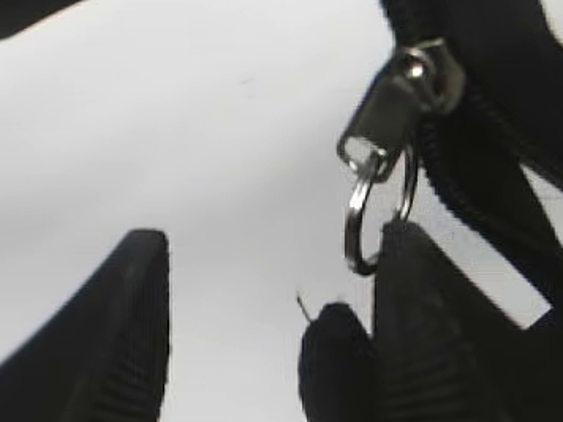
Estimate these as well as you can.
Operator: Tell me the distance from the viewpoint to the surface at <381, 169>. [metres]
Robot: 0.134
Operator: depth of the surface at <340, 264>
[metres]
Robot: 0.350
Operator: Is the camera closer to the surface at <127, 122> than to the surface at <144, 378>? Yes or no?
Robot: No
